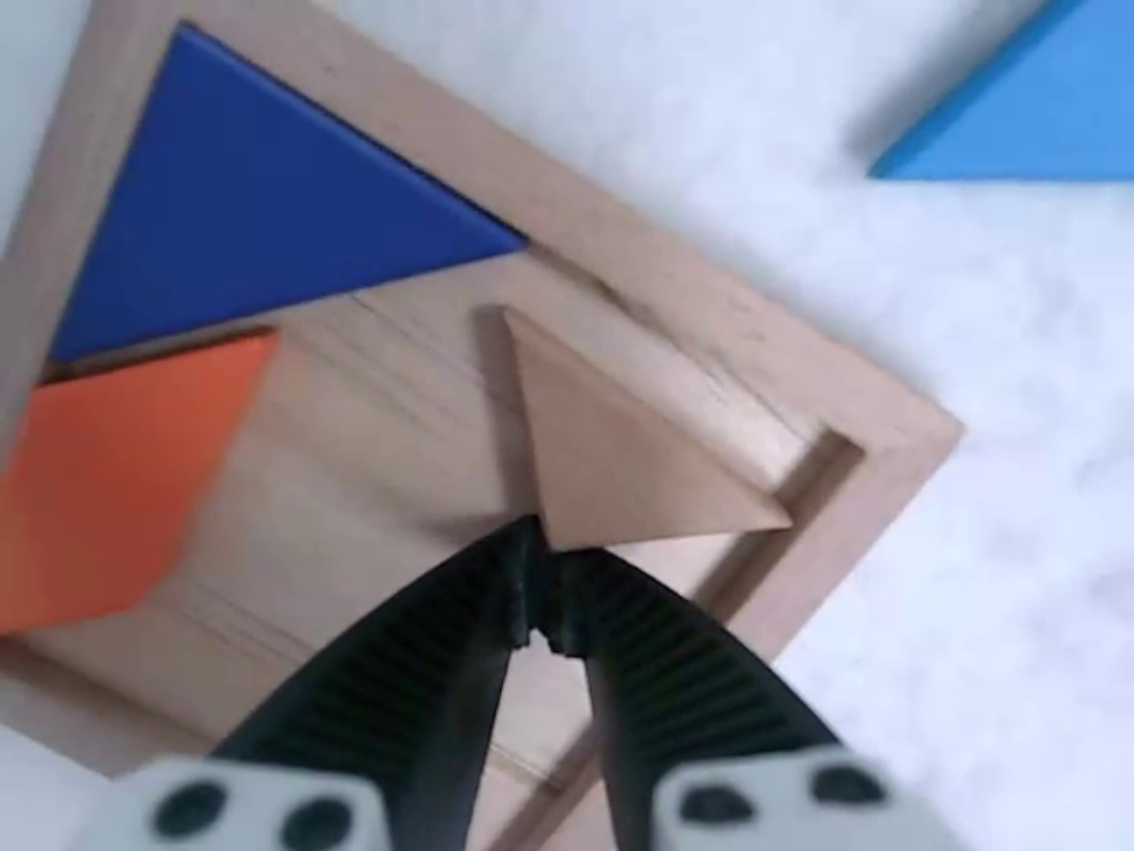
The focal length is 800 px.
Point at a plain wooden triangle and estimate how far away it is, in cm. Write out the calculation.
Position in the image: (621, 452)
Opposite edges: (555, 547), (654, 410)
Size in the image = √((654 - 555)² + (547 - 410)²) = 169 px
Real size ≈ 2.4 cm
Depth = focal length · real size / size in the image = 800 · 2.4 / 169 = 11.4 cm
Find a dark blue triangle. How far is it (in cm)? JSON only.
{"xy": [248, 195], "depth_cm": 10.3}
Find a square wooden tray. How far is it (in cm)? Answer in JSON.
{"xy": [709, 311], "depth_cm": 10.5}
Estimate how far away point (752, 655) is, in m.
0.095
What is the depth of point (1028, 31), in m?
0.098
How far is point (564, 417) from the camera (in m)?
0.115
